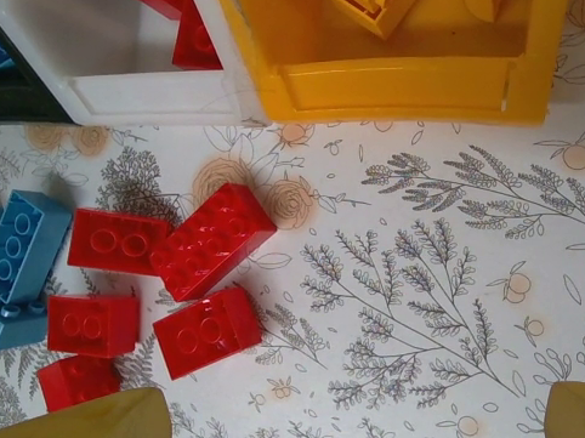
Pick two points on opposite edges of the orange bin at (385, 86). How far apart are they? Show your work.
Physical size: about 12.1 cm
Opposite edges: (231, 30), (561, 30)
Size in the image = 561 - 231 = 330 px
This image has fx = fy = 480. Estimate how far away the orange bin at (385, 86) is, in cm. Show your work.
Distance = focal length * physical size / size in the image = 480 * 12.1 / 330 = 17.6 cm
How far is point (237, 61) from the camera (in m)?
0.196
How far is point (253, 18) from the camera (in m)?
0.185
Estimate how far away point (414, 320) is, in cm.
22.6
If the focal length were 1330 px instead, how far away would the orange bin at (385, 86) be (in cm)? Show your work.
Distance = focal length * physical size / size in the image = 1330 * 12.1 / 330 = 48.8 cm
